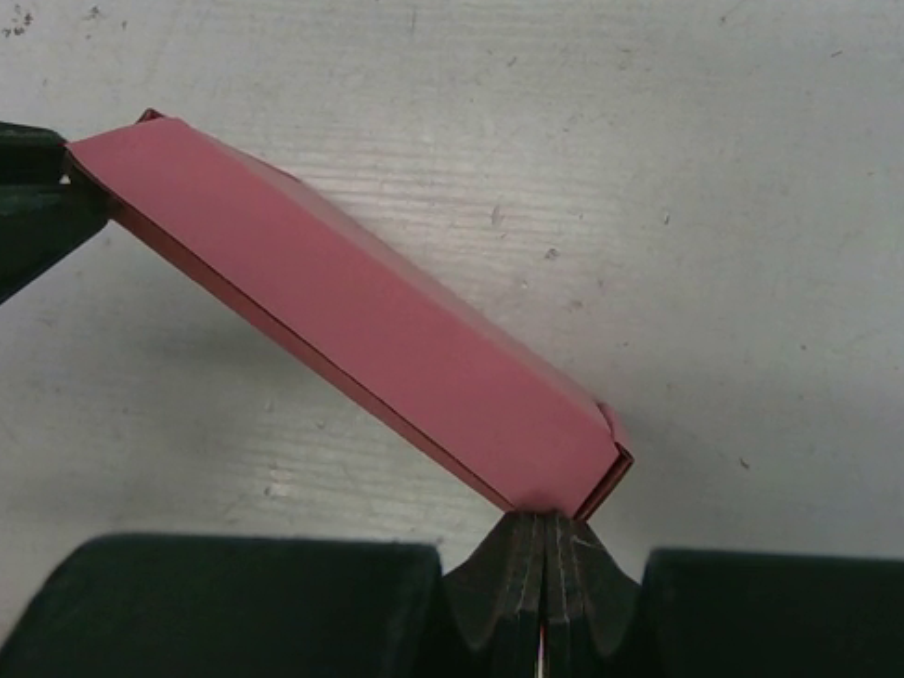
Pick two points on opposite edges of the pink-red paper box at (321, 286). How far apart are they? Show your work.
Actual size: about 13.4 cm
Edges: (112, 132), (605, 495)
Size in the image = sqrt((605 - 112)^2 + (495 - 132)^2) = 612 px
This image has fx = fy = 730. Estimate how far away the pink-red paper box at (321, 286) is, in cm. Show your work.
Depth = focal length * actual size / size in the image = 730 * 13.4 / 612 = 16.0 cm
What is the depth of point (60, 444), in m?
0.23
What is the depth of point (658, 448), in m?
0.22
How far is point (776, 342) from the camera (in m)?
0.23
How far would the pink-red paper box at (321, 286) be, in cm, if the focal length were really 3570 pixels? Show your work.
Depth = focal length * actual size / size in the image = 3570 * 13.4 / 612 = 78.2 cm
